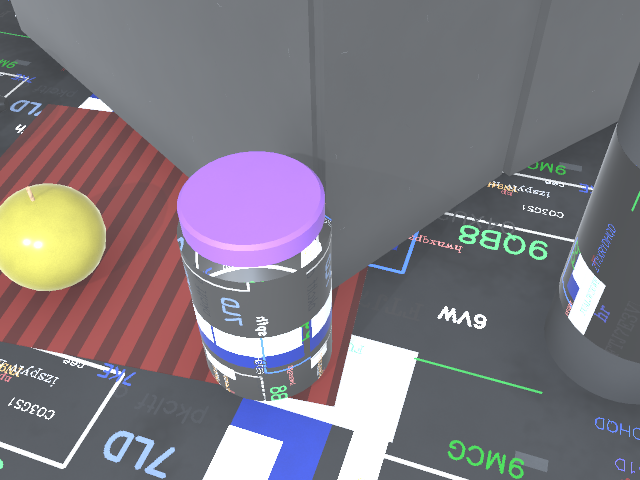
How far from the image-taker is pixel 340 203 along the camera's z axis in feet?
1.32

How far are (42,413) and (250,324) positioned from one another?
152 mm

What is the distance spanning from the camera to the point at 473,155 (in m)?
0.48

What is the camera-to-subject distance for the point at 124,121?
1.949 ft

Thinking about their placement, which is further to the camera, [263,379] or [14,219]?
[14,219]

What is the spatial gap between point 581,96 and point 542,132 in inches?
1.63

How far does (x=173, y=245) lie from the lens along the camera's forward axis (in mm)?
485

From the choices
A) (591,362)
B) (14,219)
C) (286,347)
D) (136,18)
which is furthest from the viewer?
(136,18)

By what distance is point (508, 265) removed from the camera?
46.6 cm

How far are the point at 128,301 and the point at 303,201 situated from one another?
0.611ft

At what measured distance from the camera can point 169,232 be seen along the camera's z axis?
49.4 centimetres

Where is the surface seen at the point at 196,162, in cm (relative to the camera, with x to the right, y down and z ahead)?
(-9.5, -5.9, 50.9)

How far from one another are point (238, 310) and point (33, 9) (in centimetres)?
47.2

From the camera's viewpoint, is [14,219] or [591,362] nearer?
[591,362]

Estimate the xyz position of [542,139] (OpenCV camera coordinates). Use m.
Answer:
(0.175, -0.079, 0.522)

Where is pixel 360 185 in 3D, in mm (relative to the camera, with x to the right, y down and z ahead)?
(25, -33, 406)

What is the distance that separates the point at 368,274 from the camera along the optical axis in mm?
463

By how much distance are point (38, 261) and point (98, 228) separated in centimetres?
4.4

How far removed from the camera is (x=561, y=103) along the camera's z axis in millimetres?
506

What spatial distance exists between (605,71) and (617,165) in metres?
0.24

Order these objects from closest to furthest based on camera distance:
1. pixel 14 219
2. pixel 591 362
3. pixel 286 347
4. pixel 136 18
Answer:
pixel 286 347 → pixel 591 362 → pixel 14 219 → pixel 136 18

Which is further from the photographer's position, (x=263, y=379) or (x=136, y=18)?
(x=136, y=18)

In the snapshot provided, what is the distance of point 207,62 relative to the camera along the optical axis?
41.3cm
